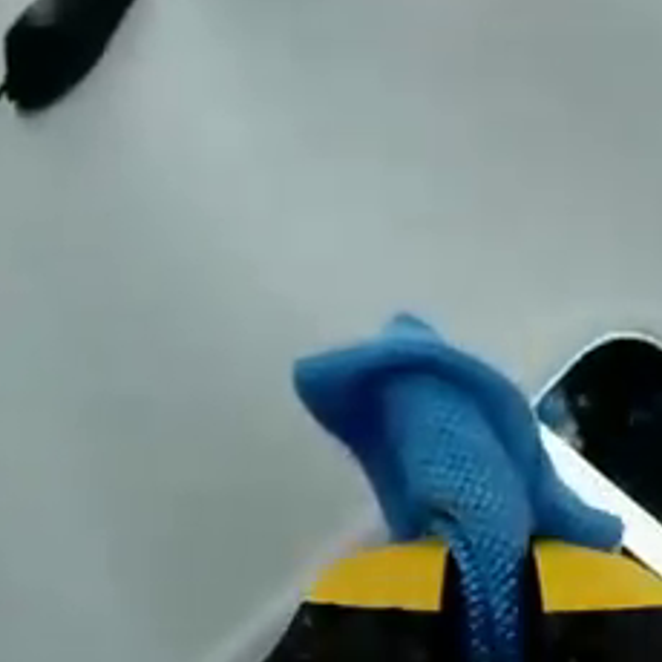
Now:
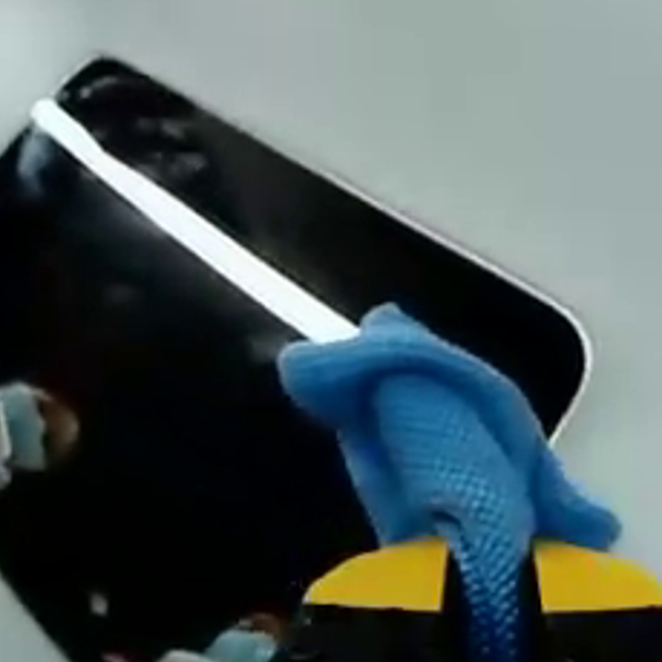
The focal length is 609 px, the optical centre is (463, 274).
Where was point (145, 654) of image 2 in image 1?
out of view
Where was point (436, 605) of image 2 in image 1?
on the gripper
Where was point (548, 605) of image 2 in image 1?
on the gripper
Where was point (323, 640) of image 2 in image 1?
on the gripper
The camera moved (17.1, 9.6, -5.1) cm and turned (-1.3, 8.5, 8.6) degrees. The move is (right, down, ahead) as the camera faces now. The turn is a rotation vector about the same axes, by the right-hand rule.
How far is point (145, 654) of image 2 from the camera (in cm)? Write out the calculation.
In image 1: out of view, so can't triangulate
Depth by eye: about 11.7 cm
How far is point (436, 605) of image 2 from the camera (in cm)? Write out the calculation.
In image 1: it moves with the camera, so can't triangulate
Depth by eye: about 7.9 cm
